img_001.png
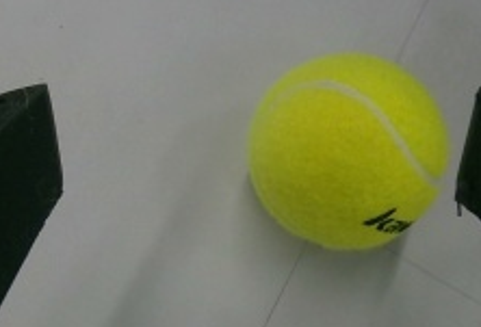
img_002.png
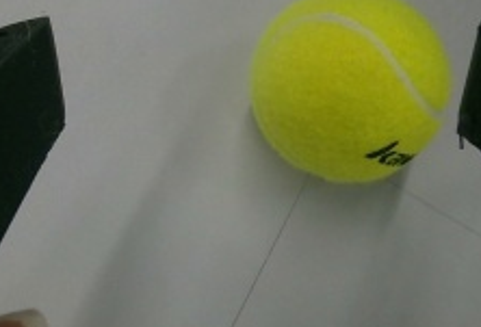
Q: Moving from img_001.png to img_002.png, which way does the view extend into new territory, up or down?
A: Down.
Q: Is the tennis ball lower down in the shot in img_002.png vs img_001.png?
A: No.
